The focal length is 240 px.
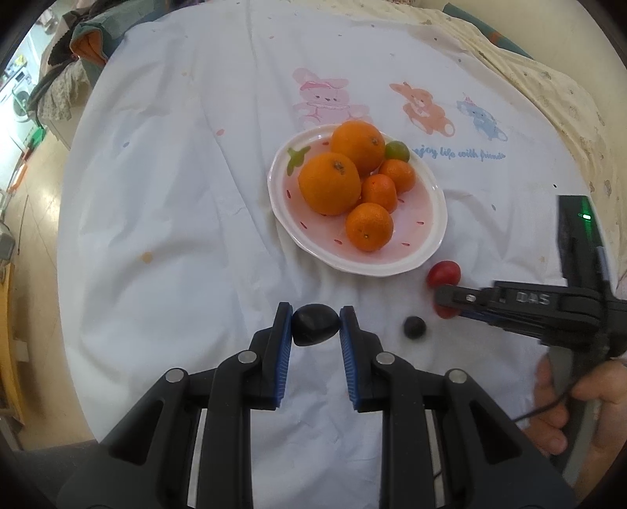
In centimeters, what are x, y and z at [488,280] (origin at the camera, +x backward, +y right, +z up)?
(-23.2, 20.7, -3.4)

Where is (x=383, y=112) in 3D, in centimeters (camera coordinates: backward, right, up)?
(-31.0, 10.4, 20.9)

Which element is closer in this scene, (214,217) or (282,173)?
(214,217)

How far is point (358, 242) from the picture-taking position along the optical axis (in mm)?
219

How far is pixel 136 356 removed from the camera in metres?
0.146

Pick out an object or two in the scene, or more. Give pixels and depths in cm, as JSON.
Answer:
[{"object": "plate", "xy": [426, 250], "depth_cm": 22.1}, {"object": "cloth", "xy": [176, 196], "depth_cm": 20.5}, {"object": "small dark berry", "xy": [414, 327], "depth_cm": 20.7}, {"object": "green fruit", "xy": [398, 150], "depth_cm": 25.4}, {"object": "dark plum", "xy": [316, 324], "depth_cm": 10.9}]

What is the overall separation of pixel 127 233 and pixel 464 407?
0.264 metres

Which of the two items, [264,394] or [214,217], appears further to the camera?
[214,217]

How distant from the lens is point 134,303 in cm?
16.4

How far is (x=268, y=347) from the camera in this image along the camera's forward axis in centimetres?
8.3

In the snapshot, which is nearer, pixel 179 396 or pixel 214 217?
pixel 179 396

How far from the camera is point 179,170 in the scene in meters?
0.216

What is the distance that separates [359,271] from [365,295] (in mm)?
31

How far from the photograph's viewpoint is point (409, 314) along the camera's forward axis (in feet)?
0.707

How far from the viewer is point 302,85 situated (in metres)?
0.309

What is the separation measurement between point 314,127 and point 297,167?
61 millimetres

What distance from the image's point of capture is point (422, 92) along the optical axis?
34.7 centimetres

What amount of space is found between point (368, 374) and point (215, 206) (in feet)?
0.658
